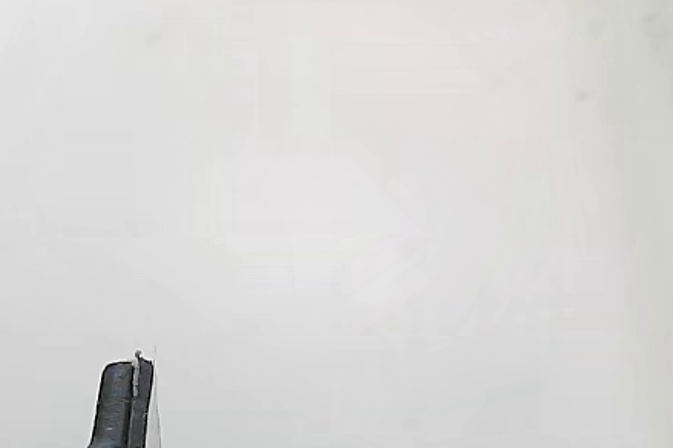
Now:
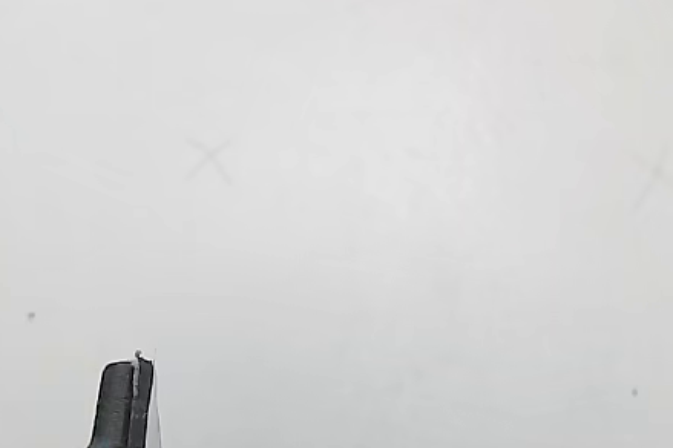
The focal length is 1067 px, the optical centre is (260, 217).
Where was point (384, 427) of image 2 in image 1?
out of view
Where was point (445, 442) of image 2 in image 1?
out of view
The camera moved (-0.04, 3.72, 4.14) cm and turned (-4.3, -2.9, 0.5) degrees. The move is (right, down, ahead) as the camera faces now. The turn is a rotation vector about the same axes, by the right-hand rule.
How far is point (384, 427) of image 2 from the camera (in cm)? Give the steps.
In image 1: out of view, so can't triangulate
Estimated depth ≈ 29.4 cm
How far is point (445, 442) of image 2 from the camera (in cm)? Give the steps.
In image 1: out of view, so can't triangulate
Estimated depth ≈ 29.4 cm
